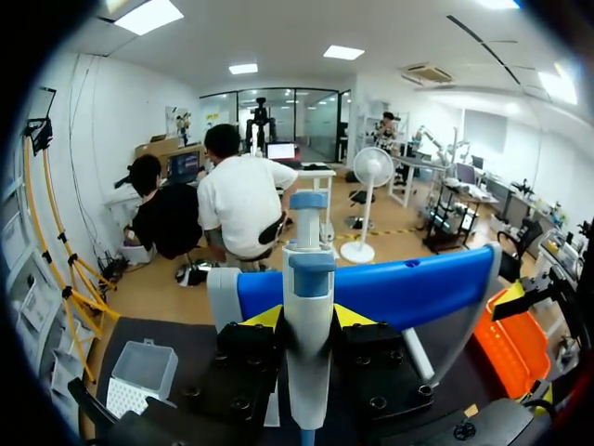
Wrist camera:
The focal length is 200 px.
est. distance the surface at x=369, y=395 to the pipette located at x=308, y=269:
0.2 ft
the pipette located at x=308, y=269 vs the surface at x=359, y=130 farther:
the surface at x=359, y=130
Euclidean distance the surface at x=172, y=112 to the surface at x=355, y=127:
13.3 ft
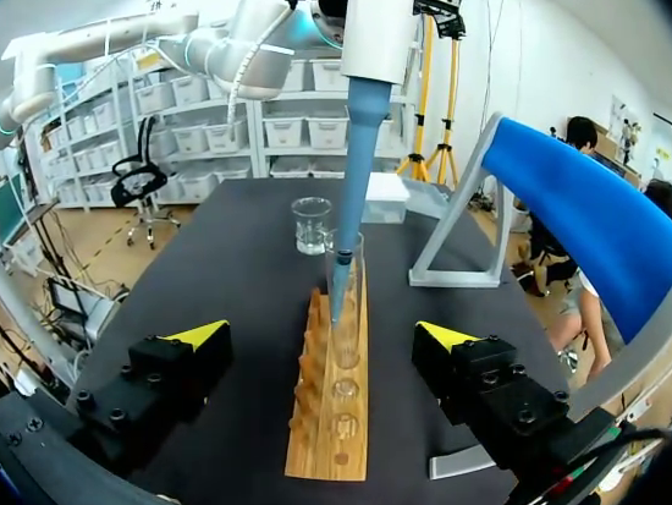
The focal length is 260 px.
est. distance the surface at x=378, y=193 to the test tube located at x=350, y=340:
1.3 ft
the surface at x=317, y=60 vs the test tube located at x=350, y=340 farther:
the surface at x=317, y=60
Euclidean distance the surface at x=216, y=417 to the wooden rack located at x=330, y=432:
0.5 ft
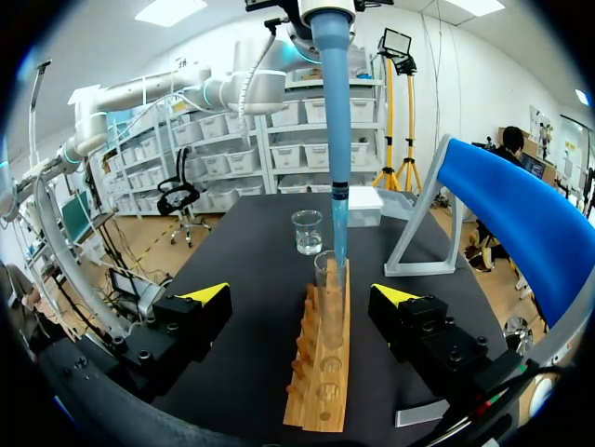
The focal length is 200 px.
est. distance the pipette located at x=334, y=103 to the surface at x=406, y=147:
7.9 ft
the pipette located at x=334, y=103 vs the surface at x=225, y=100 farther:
the surface at x=225, y=100
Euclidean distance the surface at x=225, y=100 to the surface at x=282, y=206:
1.3 ft
